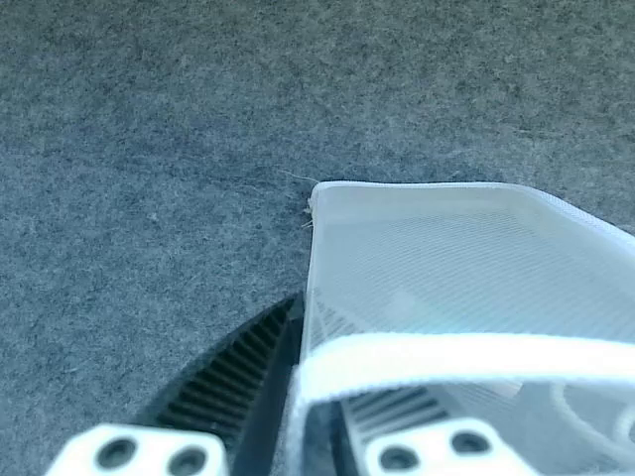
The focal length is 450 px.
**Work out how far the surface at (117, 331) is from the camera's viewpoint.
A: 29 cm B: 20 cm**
A

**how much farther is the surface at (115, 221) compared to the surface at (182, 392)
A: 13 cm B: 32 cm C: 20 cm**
C

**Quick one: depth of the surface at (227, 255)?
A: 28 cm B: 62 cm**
A

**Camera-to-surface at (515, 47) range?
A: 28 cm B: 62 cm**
A

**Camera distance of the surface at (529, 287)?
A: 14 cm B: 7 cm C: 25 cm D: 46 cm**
C

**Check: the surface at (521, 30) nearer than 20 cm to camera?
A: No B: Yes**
A

